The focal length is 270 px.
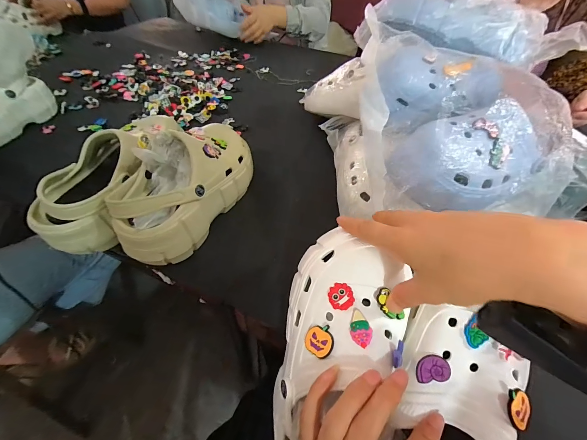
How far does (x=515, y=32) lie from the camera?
0.412 metres

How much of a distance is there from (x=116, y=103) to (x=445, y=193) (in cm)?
73.7

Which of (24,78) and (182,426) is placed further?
(182,426)

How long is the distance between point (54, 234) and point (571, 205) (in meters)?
0.698

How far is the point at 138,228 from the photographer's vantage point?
321mm

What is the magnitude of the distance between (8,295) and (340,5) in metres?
2.659

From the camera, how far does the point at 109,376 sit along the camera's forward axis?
2.889ft

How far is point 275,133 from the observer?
69.2cm

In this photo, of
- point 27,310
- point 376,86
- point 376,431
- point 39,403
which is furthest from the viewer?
point 39,403

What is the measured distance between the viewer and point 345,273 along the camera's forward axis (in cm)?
25.6

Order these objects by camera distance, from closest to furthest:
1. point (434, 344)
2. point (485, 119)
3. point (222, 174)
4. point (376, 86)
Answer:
point (434, 344) < point (485, 119) < point (376, 86) < point (222, 174)

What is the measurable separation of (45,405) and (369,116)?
3.714 ft

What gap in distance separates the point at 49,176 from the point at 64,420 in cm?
85.9

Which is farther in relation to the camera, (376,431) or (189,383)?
(189,383)

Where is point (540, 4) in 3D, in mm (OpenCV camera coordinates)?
(729, -638, 806)

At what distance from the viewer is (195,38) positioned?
3.406 ft

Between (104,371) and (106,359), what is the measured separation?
0.036 meters

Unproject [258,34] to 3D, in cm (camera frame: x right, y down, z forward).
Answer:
(-11.5, -60.0, 88.3)

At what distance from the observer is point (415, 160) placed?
0.304 metres

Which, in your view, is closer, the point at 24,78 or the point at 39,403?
the point at 24,78

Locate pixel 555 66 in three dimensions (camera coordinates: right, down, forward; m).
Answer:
(0.827, -0.485, 0.859)

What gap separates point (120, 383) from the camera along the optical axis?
895mm

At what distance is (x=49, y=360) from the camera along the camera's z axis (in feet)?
2.420
